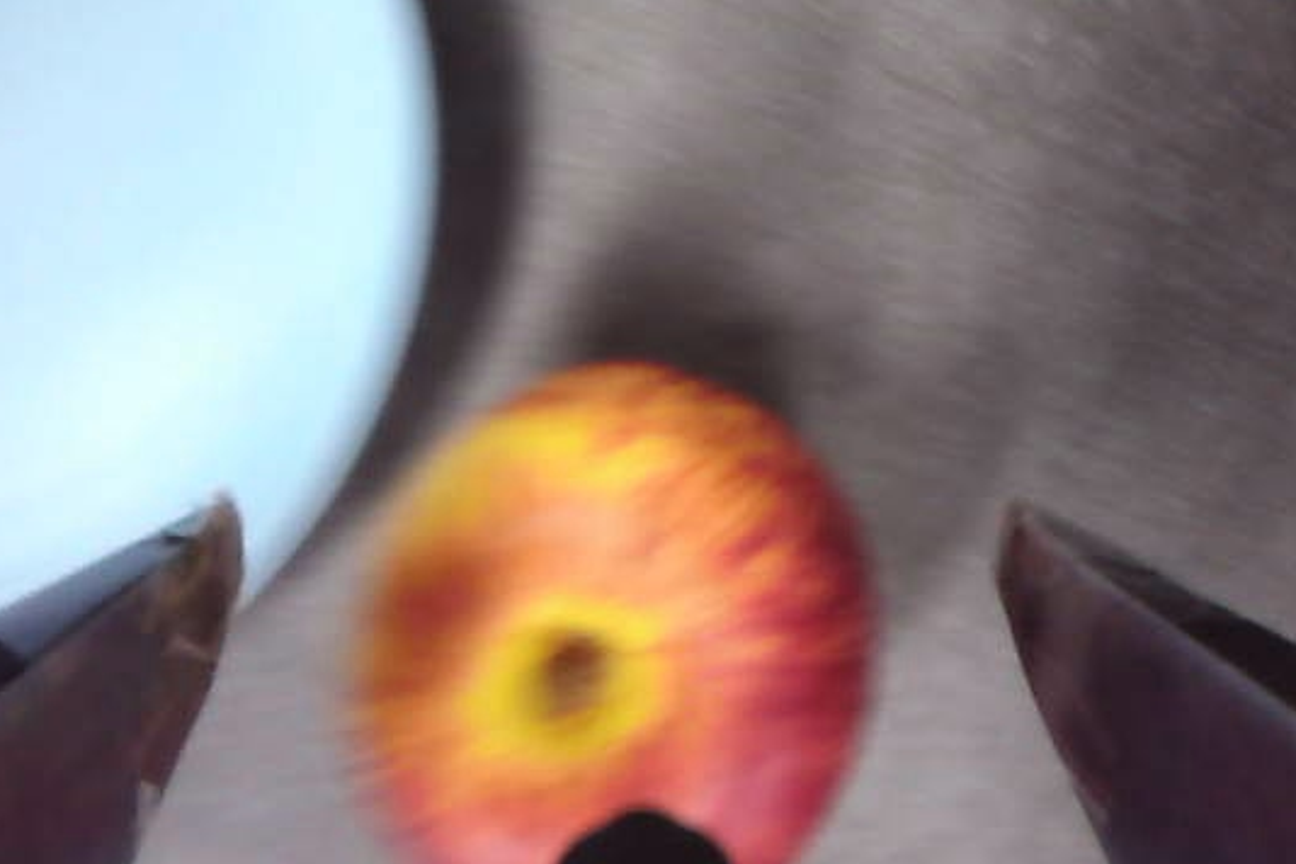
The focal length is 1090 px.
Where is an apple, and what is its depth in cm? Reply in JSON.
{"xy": [615, 632], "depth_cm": 12.9}
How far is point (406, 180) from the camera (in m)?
0.183
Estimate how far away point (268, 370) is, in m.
0.194
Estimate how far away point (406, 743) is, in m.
0.132
